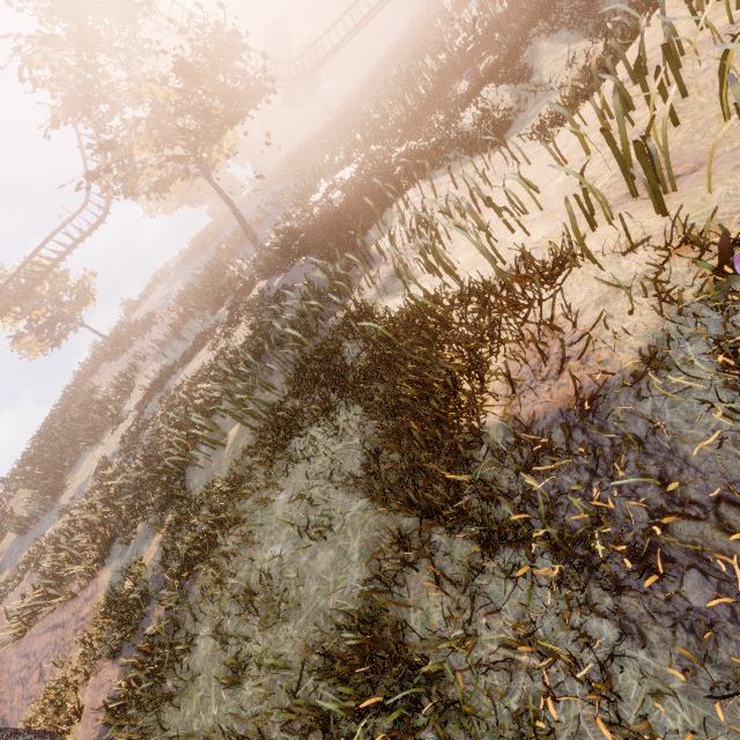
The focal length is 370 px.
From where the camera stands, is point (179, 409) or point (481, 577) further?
point (179, 409)

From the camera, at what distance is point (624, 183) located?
494 centimetres

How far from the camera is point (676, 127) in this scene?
4.84 m

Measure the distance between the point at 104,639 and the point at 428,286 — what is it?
33.9ft

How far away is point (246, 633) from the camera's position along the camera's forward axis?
4.95 metres

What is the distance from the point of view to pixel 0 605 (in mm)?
17516

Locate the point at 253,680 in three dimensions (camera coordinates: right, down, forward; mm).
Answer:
(-1365, 3648, 4348)

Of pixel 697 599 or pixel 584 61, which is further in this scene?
pixel 584 61

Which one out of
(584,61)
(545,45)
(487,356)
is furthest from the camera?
(545,45)

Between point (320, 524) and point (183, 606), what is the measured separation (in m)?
3.09

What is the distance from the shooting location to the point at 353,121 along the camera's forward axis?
29.9 m

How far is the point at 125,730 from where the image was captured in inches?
195

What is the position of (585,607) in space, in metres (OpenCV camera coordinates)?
(1.66, 1.83, 2.85)

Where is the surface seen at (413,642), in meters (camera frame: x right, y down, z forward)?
(0.40, 2.50, 3.40)

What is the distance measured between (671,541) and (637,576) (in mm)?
418

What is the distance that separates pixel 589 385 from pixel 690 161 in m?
3.32

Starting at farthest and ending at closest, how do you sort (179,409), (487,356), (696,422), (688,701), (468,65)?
(468,65) → (179,409) → (487,356) → (696,422) → (688,701)

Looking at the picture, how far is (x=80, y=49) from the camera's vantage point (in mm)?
16406

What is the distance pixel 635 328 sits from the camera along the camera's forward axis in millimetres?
3275

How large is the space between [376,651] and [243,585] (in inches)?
103

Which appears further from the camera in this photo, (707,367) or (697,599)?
(707,367)

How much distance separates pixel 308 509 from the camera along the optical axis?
592 centimetres

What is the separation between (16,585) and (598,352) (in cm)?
2555
